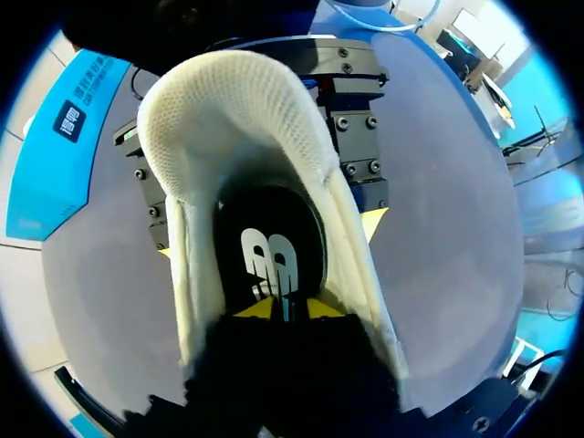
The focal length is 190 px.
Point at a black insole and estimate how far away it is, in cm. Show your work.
Pixel: (268, 234)
Endpoints: (258, 187), (280, 297)
Apparent size = √((280 − 258)² + (297 − 187)²) = 112 px
Real size ≈ 5.9 cm
Distance from the camera = focal length × real size / apparent size = 190 × 5.9 / 112 = 10.0 cm
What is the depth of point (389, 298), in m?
0.134
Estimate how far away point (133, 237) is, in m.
0.141
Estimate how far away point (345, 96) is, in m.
0.061
